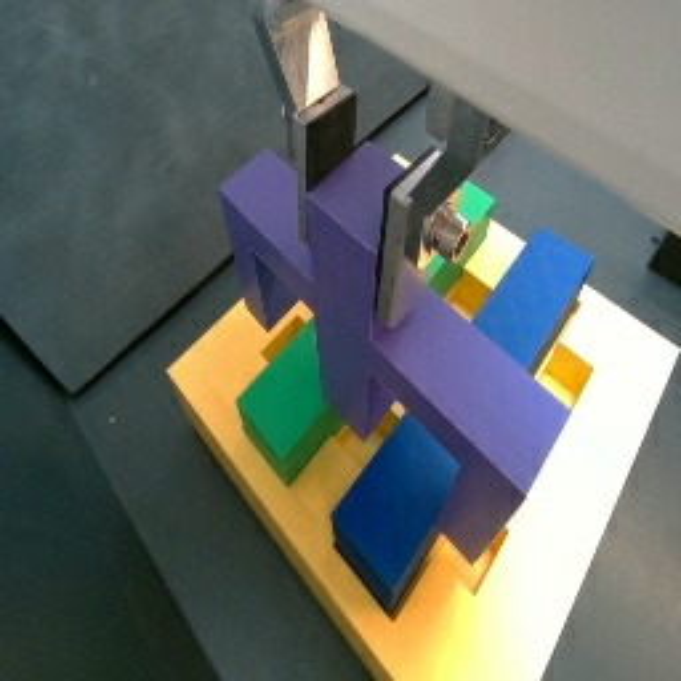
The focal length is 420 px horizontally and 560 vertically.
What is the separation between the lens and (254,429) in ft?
0.714

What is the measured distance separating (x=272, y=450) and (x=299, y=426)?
0.053 feet

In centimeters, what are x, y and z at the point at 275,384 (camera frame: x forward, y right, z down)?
(22.2, -3.0, 1.6)

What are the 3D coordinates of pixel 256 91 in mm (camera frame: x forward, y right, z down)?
(381, -70, -173)

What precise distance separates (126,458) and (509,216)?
366 mm

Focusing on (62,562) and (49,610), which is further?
(62,562)

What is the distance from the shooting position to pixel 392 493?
193 mm

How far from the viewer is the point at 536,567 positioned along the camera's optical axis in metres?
0.204

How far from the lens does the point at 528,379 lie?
0.144 metres

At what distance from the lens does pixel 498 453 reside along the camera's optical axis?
0.436 feet

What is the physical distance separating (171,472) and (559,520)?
24.2cm

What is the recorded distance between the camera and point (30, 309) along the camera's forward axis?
0.297m

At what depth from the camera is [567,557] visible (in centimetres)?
20.5

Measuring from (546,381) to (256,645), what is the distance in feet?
0.731

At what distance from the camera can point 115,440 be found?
0.989 ft

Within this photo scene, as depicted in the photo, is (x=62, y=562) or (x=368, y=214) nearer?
(x=368, y=214)

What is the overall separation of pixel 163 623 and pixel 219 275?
218 millimetres

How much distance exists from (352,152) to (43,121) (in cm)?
27.3

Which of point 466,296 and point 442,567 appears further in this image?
point 466,296

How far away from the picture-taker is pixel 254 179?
194 millimetres

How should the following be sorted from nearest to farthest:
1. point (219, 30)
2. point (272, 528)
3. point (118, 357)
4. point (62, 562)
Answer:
point (62, 562), point (272, 528), point (118, 357), point (219, 30)

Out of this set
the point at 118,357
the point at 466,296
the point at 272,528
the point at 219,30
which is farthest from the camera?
the point at 219,30

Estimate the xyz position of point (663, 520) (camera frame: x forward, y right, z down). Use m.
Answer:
(0.264, 0.212, 0.085)
